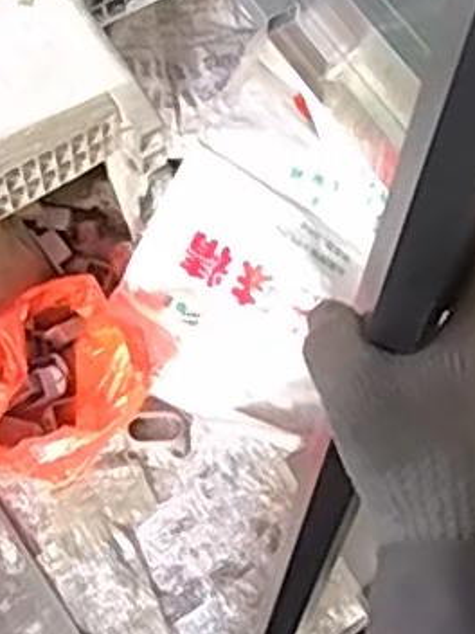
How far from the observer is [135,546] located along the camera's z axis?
56.74 inches

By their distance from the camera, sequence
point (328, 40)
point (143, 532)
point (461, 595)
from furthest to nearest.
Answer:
point (143, 532) > point (328, 40) > point (461, 595)

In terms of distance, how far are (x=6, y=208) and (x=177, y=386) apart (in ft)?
1.665

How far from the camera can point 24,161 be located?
1.009 meters

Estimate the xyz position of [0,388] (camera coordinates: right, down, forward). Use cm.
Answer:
(-30.8, 9.2, 133.0)

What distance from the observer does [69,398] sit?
145.1 centimetres

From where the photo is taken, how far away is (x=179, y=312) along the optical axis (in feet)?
4.930

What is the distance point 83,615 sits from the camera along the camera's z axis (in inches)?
55.18

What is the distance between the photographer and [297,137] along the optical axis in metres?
1.582

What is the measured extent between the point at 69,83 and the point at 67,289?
0.463 m

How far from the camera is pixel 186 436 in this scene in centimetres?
148.4

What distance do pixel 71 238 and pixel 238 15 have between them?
0.464 m

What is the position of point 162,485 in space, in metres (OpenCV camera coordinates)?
(-0.107, 0.236, 1.466)

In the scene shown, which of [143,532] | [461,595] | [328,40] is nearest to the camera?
[461,595]

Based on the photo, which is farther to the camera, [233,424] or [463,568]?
[233,424]

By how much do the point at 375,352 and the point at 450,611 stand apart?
0.104 m

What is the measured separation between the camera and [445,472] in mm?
414

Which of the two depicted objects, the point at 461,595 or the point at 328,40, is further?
the point at 328,40

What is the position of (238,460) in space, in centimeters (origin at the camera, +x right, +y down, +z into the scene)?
(0.0, 20.2, 148.1)

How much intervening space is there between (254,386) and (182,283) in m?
0.182

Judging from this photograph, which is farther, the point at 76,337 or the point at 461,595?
the point at 76,337

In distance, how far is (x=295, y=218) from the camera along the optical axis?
4.925ft

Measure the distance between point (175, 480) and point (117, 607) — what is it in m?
0.187
